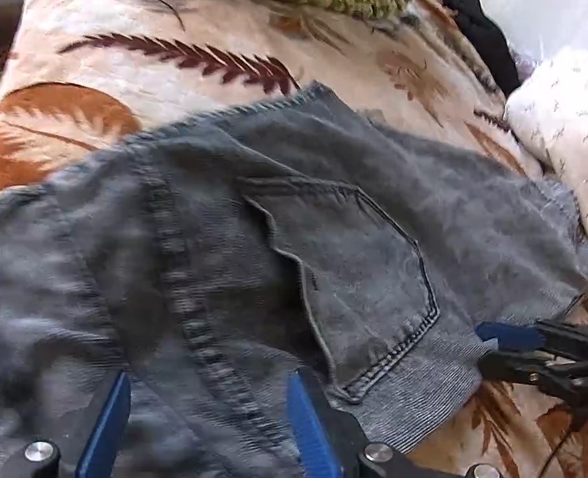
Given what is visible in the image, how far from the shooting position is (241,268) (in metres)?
0.160

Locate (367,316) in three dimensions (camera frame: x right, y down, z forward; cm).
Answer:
(3.8, 3.8, 18.7)

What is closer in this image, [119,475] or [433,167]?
[119,475]

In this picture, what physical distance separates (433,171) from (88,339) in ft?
0.963

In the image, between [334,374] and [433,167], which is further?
[433,167]

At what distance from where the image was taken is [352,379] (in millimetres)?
167

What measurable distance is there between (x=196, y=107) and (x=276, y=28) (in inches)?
7.95

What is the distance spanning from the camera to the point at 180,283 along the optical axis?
0.471ft

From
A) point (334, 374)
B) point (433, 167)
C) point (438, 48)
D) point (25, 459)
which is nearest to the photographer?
point (25, 459)

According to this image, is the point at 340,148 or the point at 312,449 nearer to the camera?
the point at 312,449

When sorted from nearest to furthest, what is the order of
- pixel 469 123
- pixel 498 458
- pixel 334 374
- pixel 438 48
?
pixel 334 374 → pixel 498 458 → pixel 469 123 → pixel 438 48

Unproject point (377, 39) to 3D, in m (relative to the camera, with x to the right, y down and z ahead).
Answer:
(0.143, -0.304, 0.525)

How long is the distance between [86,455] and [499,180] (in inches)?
16.39

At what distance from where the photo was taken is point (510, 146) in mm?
530

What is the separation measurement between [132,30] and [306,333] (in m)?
0.314

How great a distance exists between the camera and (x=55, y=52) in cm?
26.0

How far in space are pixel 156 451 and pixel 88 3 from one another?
43.1cm

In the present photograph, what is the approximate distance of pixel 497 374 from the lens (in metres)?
0.207

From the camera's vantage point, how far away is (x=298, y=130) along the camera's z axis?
22.8 centimetres

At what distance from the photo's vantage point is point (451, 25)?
0.604m

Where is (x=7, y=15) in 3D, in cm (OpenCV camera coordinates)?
(-77.2, -70.2, 74.5)

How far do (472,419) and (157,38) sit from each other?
1.309 ft

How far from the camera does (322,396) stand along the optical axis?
0.098 meters
